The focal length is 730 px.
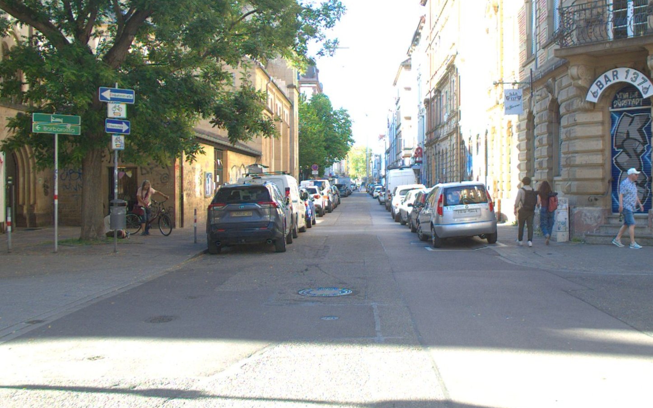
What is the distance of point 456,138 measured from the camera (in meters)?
41.6

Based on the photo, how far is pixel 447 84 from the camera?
156 ft

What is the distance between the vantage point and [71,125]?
55.6ft

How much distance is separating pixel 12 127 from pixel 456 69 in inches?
1065

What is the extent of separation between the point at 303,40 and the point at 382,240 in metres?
7.89

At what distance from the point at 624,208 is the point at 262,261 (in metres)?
8.33

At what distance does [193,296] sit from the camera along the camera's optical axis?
10564 mm

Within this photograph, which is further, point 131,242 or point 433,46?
point 433,46

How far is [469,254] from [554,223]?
308cm

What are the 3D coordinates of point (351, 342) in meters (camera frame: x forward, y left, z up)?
(7.20, -0.25, -1.30)

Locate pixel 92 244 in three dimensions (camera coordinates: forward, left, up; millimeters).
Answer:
(18314, 5708, -944)

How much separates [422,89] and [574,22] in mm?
47364

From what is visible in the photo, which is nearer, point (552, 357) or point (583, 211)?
point (552, 357)

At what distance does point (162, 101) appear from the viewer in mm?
17578

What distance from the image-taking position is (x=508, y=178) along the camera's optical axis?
2822 cm

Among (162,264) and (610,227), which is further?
(610,227)

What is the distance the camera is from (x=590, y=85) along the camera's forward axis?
17.8m

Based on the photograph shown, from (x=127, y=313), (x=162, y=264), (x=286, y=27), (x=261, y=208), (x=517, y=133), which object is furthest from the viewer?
(x=517, y=133)

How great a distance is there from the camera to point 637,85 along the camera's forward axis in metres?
17.3

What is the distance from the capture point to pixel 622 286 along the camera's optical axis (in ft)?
34.8

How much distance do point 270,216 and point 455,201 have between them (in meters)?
4.90

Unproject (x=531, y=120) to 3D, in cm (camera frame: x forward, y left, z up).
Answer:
(2470, -705, 275)

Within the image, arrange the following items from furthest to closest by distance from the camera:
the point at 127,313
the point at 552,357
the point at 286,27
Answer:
the point at 286,27 → the point at 127,313 → the point at 552,357
